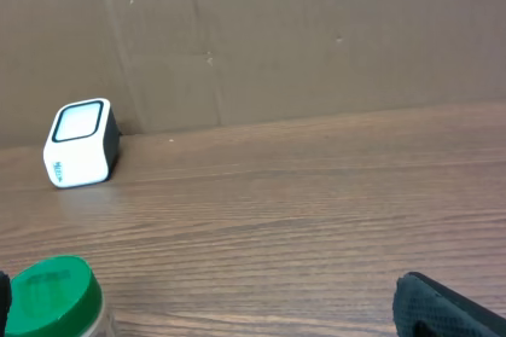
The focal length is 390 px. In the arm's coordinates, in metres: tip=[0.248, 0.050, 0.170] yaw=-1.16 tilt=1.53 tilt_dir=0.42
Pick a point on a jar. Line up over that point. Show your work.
Jar: pixel (60, 325)
Where the gripper would land: below the picture
Error right in the picture ≈ -0.114 m
Error up in the picture ≈ 0.090 m
Picture right, in the arm's axes = (cos(yaw), sin(yaw)) = (cos(-1.16), sin(-1.16)) = (0.399, -0.917)
Picture up, in the arm's axes = (-sin(yaw), cos(yaw)) = (0.917, 0.399)
Move = error right * picture right + error up * picture up = -0.114 * (0.399, -0.917) + 0.090 * (0.917, 0.399) = (0.037, 0.140) m
Goal = tip + move = (0.248, 0.050) + (0.037, 0.140) = (0.285, 0.190) m
Distance to move = sqrt(0.037^2 + 0.140^2) = 0.145 m
Lined up already (within 0.02 m)? 0.145 >= 0.02, so no
